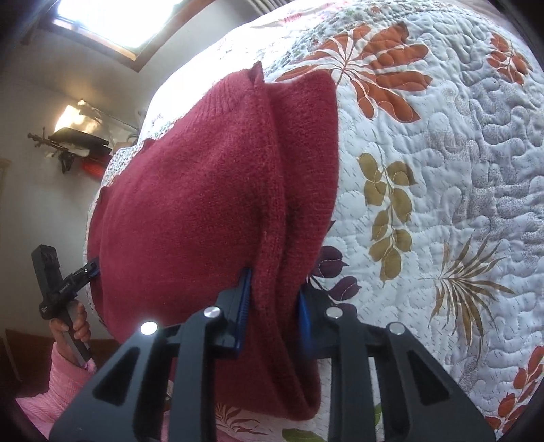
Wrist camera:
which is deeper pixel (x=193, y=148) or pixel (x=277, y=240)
Pixel (x=193, y=148).
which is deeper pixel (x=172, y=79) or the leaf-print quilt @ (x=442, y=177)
Pixel (x=172, y=79).
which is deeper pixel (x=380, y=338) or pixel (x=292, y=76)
Pixel (x=292, y=76).
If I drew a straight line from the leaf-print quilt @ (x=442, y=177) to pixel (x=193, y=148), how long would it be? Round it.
20 centimetres.
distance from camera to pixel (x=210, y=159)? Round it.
12 centimetres.
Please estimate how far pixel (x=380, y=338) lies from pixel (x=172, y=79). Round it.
153 centimetres.
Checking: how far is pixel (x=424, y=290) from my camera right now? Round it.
13 centimetres.
